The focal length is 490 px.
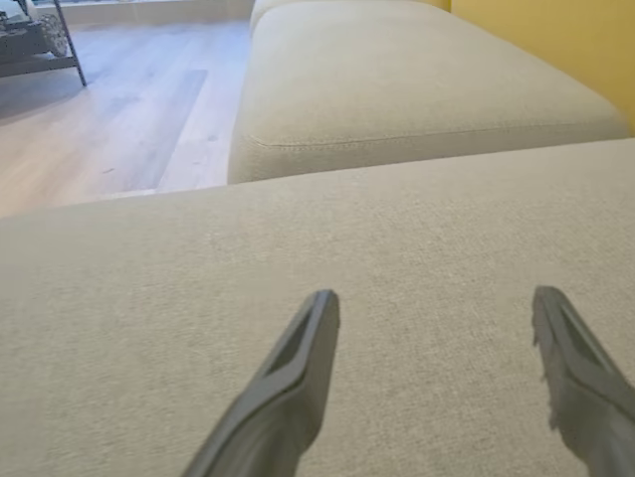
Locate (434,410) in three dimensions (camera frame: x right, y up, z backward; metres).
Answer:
(0.049, -0.074, -0.203)

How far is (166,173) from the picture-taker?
56.95 inches

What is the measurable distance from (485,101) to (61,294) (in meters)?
0.55

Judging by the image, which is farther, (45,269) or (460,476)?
(45,269)

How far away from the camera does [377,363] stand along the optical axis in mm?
229

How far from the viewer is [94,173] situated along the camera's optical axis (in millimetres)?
1484

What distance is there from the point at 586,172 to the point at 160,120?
65.44 inches

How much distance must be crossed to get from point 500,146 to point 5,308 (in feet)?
1.76

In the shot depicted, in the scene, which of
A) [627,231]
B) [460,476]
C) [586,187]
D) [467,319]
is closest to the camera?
[460,476]

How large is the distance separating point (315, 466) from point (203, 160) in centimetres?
136.8

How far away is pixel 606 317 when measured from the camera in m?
0.23

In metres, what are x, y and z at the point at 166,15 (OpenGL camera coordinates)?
(-0.954, 1.448, -3.524)

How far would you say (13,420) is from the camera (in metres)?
0.24

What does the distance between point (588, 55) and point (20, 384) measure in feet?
2.94

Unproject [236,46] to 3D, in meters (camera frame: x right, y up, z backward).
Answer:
(-0.406, 1.008, -2.781)

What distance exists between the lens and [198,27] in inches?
131.00

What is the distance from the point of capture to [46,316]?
305 millimetres

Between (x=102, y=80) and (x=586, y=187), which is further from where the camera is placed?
(x=102, y=80)

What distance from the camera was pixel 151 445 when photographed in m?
0.21

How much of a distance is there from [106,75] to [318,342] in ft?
8.42

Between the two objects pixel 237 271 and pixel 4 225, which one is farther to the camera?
pixel 4 225

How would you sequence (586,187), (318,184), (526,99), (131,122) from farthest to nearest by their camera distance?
(131,122) → (526,99) → (318,184) → (586,187)

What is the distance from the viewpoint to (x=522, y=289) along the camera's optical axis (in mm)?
255
